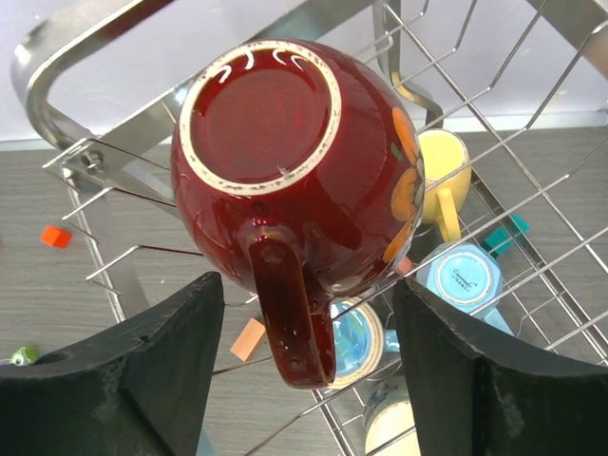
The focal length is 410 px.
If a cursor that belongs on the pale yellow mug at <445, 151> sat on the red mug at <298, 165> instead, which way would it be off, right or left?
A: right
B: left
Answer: B
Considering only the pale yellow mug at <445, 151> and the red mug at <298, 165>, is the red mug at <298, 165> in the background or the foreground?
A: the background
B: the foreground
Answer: B
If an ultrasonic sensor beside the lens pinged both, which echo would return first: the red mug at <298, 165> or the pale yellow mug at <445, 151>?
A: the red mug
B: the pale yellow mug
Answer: A
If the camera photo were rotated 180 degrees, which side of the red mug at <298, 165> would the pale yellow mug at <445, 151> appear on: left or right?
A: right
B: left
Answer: B
